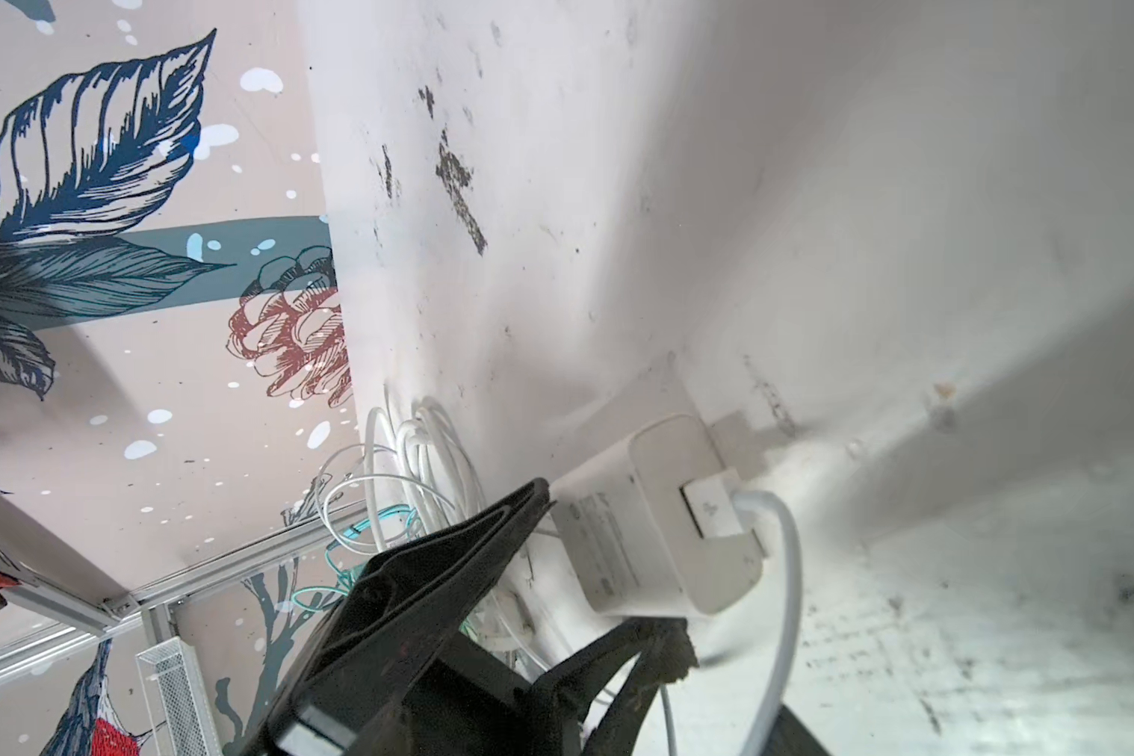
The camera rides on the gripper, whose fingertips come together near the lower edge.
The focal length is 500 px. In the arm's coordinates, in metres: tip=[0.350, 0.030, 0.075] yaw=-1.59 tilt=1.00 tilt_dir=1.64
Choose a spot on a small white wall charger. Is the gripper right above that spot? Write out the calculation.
Small white wall charger: pixel (663, 552)
Where the gripper would land: (789, 583)
Offset right in the image: about -0.020 m
Offset up in the image: about 0.007 m
Image right, in the arm's axes = (cos(yaw), sin(yaw)) = (cos(-1.59), sin(-1.59)) = (-0.019, -1.000)
Image up, in the arm's axes = (-sin(yaw), cos(yaw)) = (1.000, -0.019)
Move = offset right * image right + offset up * image up = -0.020 * (-0.019, -1.000) + 0.007 * (1.000, -0.019) = (0.007, 0.020) m
Goal = tip + move = (0.350, 0.030) + (0.007, 0.020) = (0.357, 0.050) m
Distance to move = sqrt(0.007^2 + 0.020^2) = 0.021 m
Lined up (within 0.02 m)? 0.021 >= 0.02, so no
